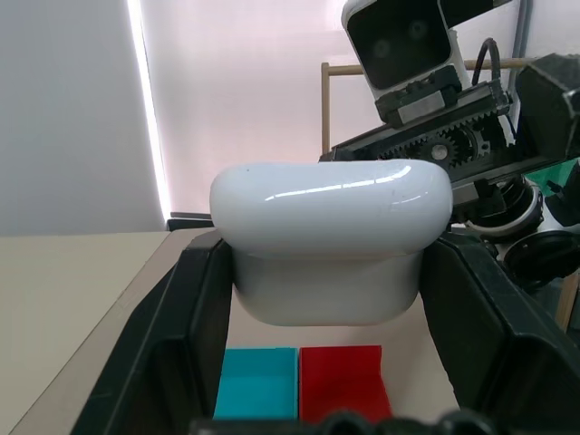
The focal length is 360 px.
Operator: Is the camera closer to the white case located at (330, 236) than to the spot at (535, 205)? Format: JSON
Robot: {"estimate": true}
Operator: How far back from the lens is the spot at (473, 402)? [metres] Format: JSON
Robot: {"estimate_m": 0.07}
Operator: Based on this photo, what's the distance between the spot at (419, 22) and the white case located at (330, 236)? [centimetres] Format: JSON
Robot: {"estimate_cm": 12}
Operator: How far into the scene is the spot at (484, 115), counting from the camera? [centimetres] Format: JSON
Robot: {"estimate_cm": 13}
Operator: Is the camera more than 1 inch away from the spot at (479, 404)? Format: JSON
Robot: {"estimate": true}
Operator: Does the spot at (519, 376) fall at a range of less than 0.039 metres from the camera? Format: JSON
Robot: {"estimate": false}
